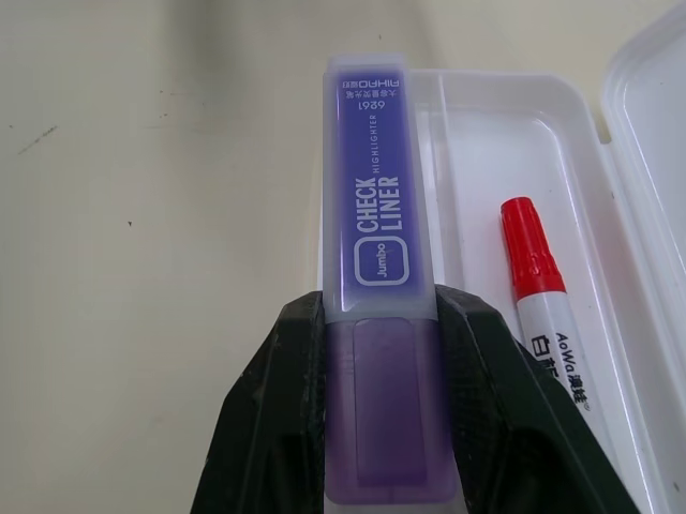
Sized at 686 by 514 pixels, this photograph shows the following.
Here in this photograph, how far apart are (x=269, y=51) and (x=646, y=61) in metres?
0.146

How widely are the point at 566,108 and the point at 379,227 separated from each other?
11.6 cm

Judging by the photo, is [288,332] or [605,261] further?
[605,261]

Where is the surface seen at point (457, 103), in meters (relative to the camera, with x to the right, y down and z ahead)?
(0.047, -0.061, 0.165)

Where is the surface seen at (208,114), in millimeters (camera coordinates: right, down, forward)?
(-50, -55, 161)

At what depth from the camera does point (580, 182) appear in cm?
15.4

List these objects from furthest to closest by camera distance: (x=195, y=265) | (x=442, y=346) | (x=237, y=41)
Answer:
(x=237, y=41)
(x=195, y=265)
(x=442, y=346)

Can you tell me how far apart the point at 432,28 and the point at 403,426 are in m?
0.179

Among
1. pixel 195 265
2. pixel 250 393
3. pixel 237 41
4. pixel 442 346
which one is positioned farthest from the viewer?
pixel 237 41

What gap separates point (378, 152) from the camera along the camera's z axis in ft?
0.334

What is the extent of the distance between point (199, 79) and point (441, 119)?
9.7cm

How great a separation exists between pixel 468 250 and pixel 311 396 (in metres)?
0.093

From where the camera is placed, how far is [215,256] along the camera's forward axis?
13.5 cm

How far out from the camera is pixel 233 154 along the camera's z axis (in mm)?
153

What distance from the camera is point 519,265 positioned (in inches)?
5.01

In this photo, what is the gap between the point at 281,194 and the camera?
0.146 metres

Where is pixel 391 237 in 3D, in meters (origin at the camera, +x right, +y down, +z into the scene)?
(0.012, -0.005, 0.094)

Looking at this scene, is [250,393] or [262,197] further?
[262,197]

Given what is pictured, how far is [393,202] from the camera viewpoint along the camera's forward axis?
0.318 feet

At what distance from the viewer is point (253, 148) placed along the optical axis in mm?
155

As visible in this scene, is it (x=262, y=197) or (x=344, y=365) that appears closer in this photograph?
(x=344, y=365)

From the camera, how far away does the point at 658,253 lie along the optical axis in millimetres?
132

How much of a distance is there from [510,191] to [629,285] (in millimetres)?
49
